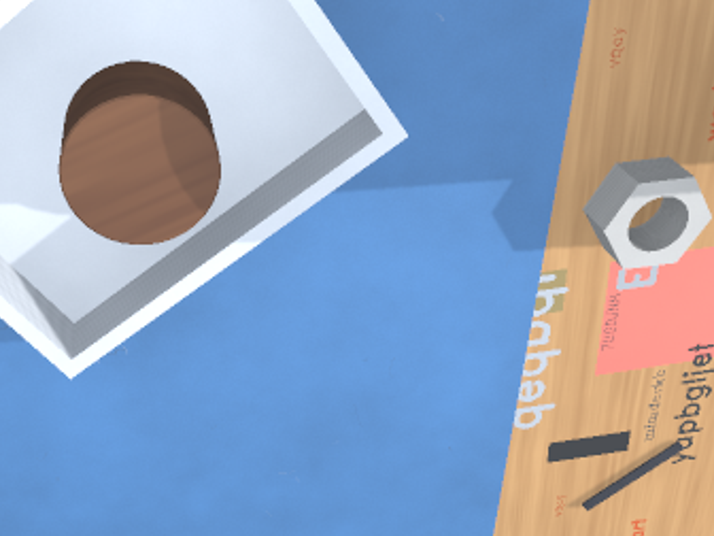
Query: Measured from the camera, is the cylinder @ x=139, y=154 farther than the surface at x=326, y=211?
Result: No.
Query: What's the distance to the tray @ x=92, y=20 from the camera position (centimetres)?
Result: ~26.0 centimetres.
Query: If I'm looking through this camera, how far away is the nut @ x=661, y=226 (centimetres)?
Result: ~33.7 centimetres.
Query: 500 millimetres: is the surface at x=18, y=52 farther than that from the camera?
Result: No.
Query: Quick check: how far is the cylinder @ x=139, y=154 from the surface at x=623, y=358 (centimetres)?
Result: ~21.5 centimetres.
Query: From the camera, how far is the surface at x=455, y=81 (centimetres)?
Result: ~29.9 centimetres.
